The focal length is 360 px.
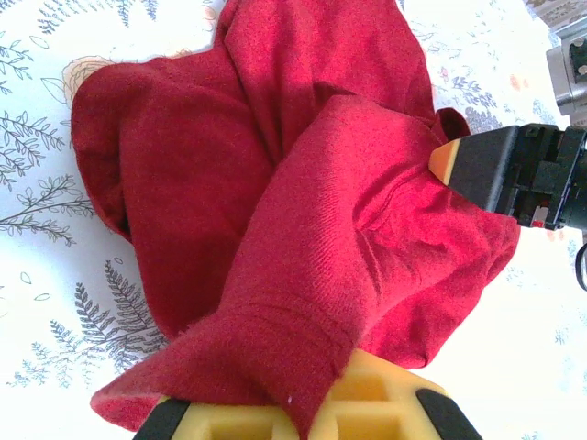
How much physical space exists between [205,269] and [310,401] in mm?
150

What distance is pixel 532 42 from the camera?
23.67 inches

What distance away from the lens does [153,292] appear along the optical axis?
0.19 metres

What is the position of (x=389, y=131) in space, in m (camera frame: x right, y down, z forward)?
(0.068, -0.065, 0.261)

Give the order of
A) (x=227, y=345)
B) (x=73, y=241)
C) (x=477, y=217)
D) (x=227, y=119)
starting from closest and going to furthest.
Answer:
1. (x=227, y=345)
2. (x=73, y=241)
3. (x=227, y=119)
4. (x=477, y=217)

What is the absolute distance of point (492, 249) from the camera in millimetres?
322

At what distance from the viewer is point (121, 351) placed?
0.642 ft

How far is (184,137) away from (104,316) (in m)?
0.11

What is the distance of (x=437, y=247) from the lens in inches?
11.23

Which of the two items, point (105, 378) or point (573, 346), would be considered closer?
point (105, 378)

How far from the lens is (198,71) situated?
0.23 meters

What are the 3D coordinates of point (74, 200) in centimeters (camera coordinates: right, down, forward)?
(-12.1, -1.1, 19.3)

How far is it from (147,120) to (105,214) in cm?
5.6

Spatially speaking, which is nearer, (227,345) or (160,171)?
(227,345)

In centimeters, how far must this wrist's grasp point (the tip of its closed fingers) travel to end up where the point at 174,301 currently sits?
12.2

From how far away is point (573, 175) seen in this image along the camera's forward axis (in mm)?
220

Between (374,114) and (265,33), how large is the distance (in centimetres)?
9.3

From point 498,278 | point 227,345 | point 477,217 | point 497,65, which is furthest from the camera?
point 497,65

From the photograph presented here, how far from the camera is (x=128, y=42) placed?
0.22 m

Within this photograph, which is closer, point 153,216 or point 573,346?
point 153,216

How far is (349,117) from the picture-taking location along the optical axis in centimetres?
23.1

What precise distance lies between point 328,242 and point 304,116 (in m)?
0.16

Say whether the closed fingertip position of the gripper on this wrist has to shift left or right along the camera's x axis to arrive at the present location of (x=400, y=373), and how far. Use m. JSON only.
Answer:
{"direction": "right", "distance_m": 0.018}

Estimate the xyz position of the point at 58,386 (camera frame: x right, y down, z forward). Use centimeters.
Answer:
(-12.0, 8.4, 17.8)

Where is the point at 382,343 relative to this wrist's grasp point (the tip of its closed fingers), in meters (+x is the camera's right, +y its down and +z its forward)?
(0.064, 0.060, 0.180)

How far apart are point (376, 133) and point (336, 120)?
1.87 inches

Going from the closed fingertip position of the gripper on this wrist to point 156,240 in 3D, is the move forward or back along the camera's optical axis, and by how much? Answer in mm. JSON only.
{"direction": "forward", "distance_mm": 96}
